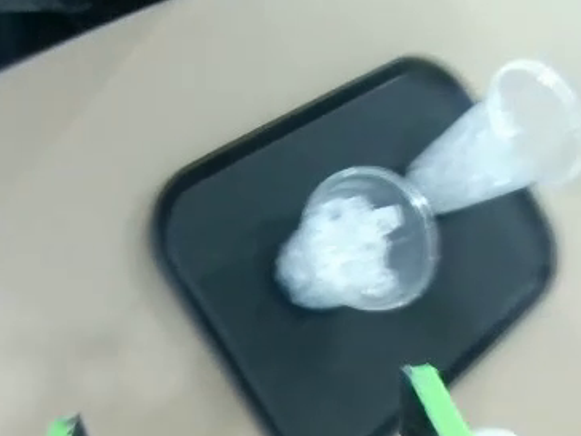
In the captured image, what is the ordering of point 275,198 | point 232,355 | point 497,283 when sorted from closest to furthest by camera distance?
point 232,355
point 275,198
point 497,283

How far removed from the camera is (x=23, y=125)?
416 millimetres

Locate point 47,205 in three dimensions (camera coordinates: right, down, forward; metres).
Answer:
(-0.181, -0.010, 0.405)

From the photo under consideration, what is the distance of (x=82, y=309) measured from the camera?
0.393m

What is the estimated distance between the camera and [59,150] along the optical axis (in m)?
0.420

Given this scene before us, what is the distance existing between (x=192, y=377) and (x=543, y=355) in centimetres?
33.6

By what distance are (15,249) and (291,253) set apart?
20.2 cm

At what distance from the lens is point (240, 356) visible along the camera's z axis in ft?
1.376

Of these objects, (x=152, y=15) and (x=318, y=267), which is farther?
(x=152, y=15)

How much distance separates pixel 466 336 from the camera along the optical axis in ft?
1.604

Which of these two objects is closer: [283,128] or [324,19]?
[283,128]

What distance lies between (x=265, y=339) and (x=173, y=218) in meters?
0.116

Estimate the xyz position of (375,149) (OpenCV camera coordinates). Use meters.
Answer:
(0.076, -0.061, 0.508)

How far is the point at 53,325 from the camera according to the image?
38.2 cm

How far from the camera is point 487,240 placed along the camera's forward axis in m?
0.522

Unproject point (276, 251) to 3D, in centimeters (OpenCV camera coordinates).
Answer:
(-1.0, 2.6, 45.2)

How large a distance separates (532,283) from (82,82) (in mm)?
447

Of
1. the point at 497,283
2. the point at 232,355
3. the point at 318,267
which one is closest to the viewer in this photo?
the point at 318,267

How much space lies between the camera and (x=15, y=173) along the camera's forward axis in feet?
1.324

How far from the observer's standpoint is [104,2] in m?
0.533

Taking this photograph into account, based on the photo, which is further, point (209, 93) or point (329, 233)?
point (209, 93)

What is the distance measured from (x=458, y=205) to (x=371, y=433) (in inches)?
7.78

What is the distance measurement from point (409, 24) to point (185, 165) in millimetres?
285
